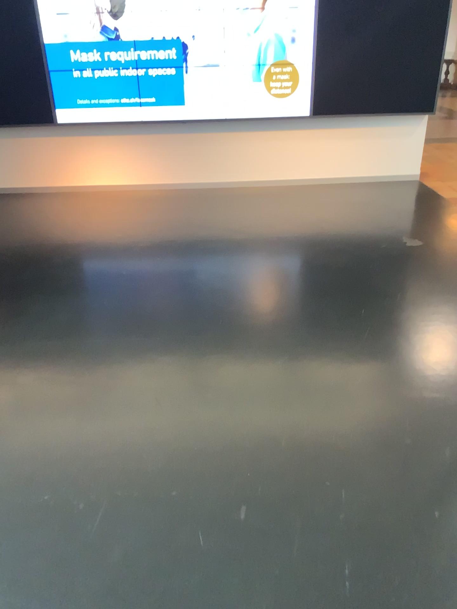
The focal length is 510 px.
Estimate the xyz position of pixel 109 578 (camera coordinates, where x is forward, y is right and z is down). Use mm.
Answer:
(1896, -443, 1052)

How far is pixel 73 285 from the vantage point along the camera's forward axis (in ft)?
13.8

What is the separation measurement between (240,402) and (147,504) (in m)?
0.82

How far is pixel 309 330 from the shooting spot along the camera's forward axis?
11.6 feet

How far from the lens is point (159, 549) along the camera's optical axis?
6.57ft

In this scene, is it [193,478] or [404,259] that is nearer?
[193,478]

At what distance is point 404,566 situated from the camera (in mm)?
1931

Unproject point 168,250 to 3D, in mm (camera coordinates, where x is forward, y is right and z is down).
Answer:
(4930, -571, -469)

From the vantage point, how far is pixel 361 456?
2.44m

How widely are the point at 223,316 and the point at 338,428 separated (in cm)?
137

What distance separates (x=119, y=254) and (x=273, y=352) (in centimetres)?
217

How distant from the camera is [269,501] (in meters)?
2.20

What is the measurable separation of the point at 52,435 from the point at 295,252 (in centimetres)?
292

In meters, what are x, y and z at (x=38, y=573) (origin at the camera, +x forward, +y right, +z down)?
(1.92, -0.72, 1.05)

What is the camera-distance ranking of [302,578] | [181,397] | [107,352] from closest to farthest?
1. [302,578]
2. [181,397]
3. [107,352]

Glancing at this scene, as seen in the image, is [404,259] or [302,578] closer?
[302,578]

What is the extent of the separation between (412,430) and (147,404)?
4.62 feet

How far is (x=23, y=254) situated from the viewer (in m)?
4.87

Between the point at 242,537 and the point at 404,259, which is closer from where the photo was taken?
the point at 242,537

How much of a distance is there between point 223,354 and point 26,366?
124 cm

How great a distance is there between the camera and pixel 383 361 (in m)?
3.17

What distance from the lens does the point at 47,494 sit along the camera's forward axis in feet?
7.38

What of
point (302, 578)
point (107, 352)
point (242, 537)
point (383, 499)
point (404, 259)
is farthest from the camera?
point (404, 259)
